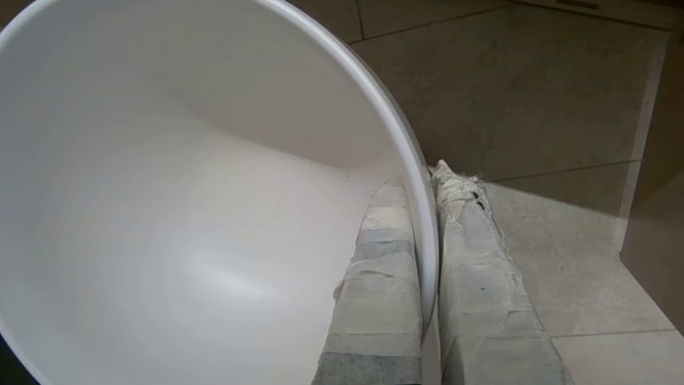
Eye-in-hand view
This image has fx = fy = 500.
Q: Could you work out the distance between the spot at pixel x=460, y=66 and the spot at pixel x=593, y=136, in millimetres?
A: 296 mm
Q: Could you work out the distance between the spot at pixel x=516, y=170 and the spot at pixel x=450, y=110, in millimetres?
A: 182 mm
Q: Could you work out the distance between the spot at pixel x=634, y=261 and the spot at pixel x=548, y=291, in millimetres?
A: 220 mm
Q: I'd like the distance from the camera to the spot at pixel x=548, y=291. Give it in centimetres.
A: 98.7 cm
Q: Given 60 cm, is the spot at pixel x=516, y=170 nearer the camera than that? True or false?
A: false
